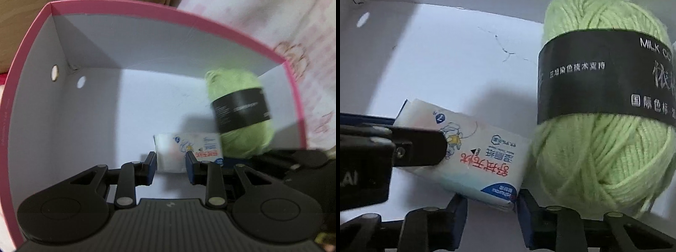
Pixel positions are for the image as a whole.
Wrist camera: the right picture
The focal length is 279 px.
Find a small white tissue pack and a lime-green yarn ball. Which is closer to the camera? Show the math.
Small white tissue pack: at (477, 160), depth: about 14.7 cm
Lime-green yarn ball: at (604, 152), depth: about 10.6 cm
Compare the depths: 10.6 < 14.7
Answer: lime-green yarn ball
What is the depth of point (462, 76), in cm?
19.4
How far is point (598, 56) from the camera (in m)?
0.113
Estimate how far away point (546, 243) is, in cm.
9.5
